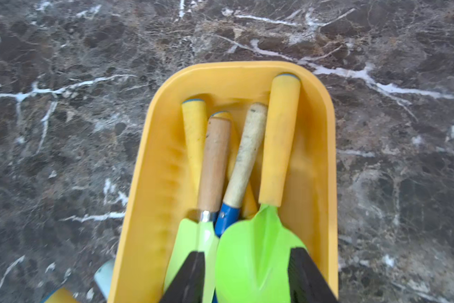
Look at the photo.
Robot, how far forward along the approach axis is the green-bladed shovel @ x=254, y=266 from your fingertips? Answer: 0.050 meters
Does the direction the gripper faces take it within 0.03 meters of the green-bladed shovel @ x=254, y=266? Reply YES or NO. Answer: NO
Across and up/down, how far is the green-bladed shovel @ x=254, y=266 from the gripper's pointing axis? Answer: right by 0.008 meters, down by 0.071 meters
